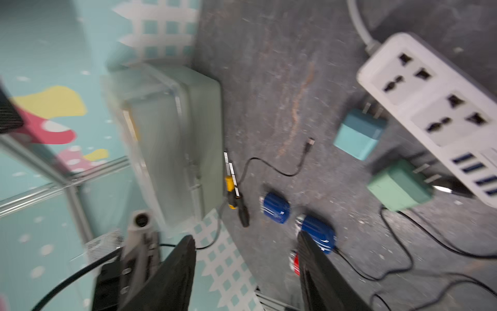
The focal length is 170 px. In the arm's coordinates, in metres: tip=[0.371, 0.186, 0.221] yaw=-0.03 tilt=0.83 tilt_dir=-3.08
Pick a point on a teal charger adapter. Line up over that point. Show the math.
Teal charger adapter: at (361, 128)
Going straight down, the gripper lands at: (363, 139)
Error right in the image ≈ -0.006 m
Error up in the image ≈ 0.010 m
Image right, in the arm's axes = (cos(yaw), sin(yaw)) = (cos(-0.03), sin(-0.03)) = (1.000, -0.030)
Image up, in the arm's axes = (-sin(yaw), cos(yaw)) = (0.030, 1.000)
Move = error right · image right + error up · image up = -0.006 · (1.000, -0.030) + 0.010 · (0.030, 1.000) = (-0.006, 0.010) m
Goal = tip + move = (0.371, 0.186) + (-0.006, 0.010) = (0.365, 0.196) m
Length of the move = √((-0.006)² + 0.010²) = 0.012 m
Already lined up (within 0.02 m)? 0.012 < 0.02, so yes
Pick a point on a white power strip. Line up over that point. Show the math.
White power strip: at (442, 106)
Going straight down, the gripper lands at: (363, 139)
Error right in the image ≈ 0.047 m
Error up in the image ≈ 0.047 m
Image right, in the arm's axes = (cos(yaw), sin(yaw)) = (cos(-0.03), sin(-0.03)) = (1.000, -0.030)
Image up, in the arm's axes = (-sin(yaw), cos(yaw)) = (0.030, 1.000)
Move = error right · image right + error up · image up = 0.047 · (1.000, -0.030) + 0.047 · (0.030, 1.000) = (0.048, 0.046) m
Goal = tip + move = (0.371, 0.186) + (0.048, 0.046) = (0.419, 0.232) m
Length of the move = √(0.048² + 0.046²) = 0.066 m
Already lined up (within 0.02 m)? 0.066 ≥ 0.02, so no
